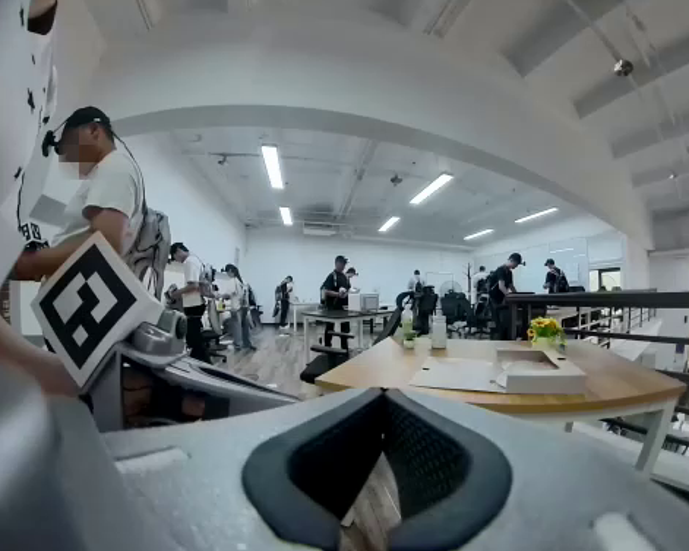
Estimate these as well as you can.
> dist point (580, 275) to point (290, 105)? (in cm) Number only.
628.0
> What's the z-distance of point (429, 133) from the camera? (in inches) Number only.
52.8
